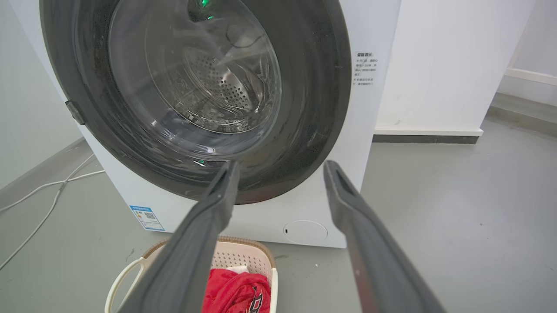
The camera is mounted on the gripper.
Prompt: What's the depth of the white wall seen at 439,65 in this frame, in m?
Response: 0.814 meters

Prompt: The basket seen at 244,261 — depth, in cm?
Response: 51.8 centimeters

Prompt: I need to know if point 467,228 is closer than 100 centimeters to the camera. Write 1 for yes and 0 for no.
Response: 1

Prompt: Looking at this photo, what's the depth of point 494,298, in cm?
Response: 47.5 centimeters

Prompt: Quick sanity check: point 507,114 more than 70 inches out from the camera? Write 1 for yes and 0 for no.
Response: 0

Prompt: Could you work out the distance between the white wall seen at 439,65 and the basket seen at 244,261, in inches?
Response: 38.5 inches

